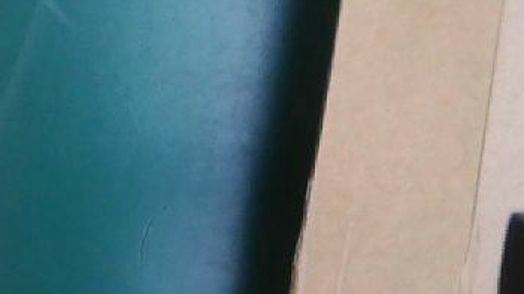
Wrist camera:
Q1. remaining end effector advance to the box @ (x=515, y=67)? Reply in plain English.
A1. In the pointing direction, the distance still to close between the jaws and the box @ (x=515, y=67) is 20.2 centimetres.

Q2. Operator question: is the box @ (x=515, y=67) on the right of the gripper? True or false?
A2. true

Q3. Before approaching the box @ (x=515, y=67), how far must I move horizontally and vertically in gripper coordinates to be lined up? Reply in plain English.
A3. The alignment correction needed for the box @ (x=515, y=67) in the gripper's own frame is 13.1 centimetres right and 3.6 centimetres down.

